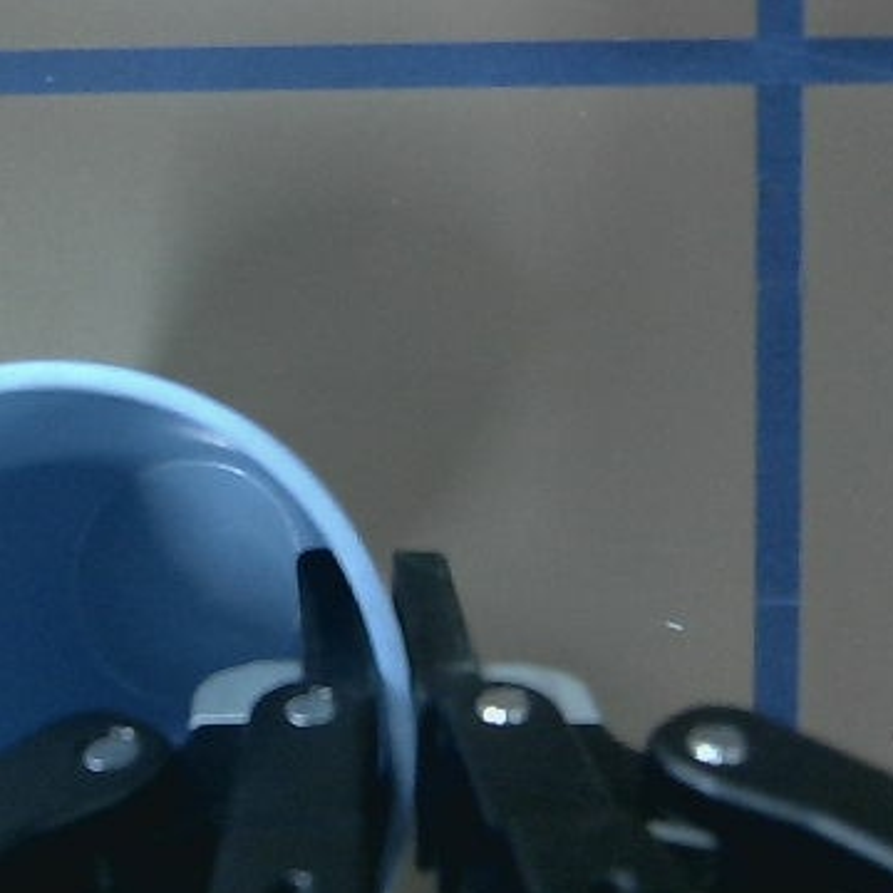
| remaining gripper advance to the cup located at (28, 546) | 4.6 centimeters |
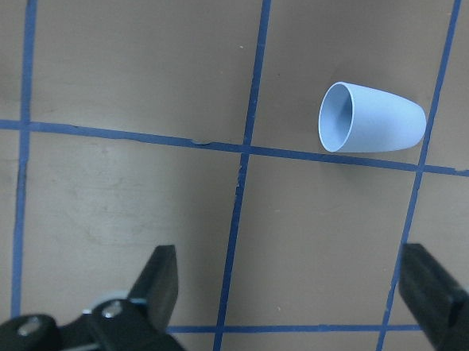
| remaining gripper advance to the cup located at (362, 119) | 24.4 centimeters |
